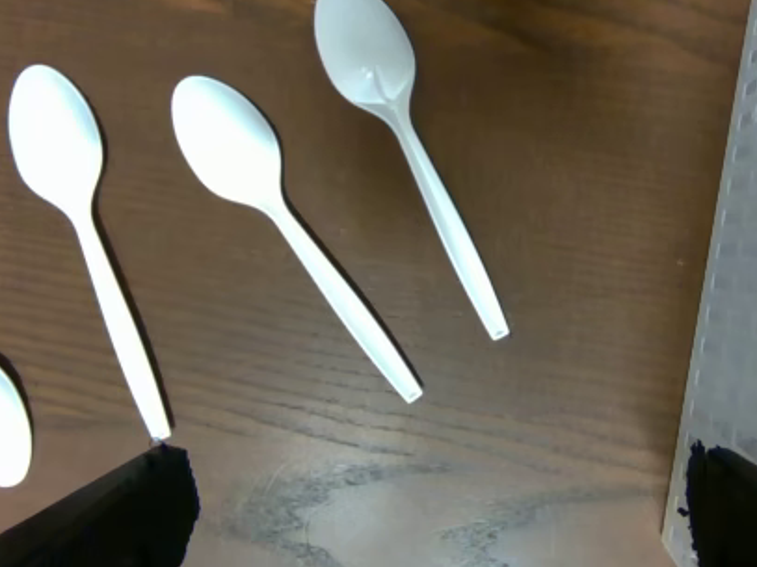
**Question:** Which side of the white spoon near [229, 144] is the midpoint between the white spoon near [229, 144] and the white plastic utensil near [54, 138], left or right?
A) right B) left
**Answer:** B

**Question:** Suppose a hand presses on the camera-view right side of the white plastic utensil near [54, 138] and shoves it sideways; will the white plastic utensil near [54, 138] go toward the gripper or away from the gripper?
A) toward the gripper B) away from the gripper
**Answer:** B

